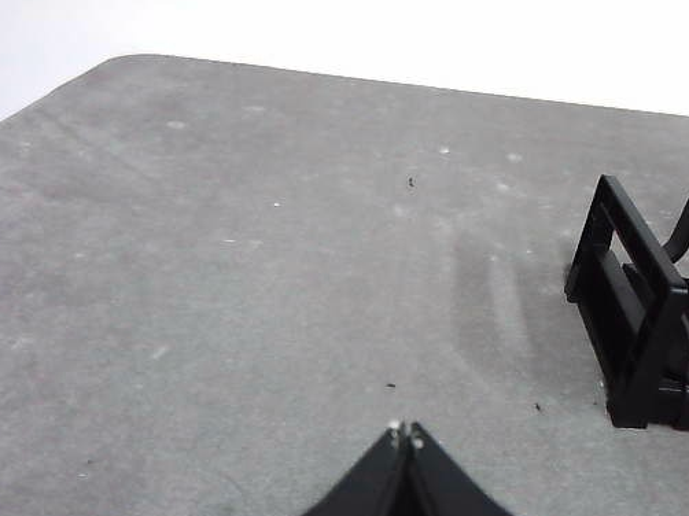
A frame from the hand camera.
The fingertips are 10 centimetres off the tabletop.
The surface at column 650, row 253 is 8 centimetres above the tabletop.
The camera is 20 centimetres above the tabletop.
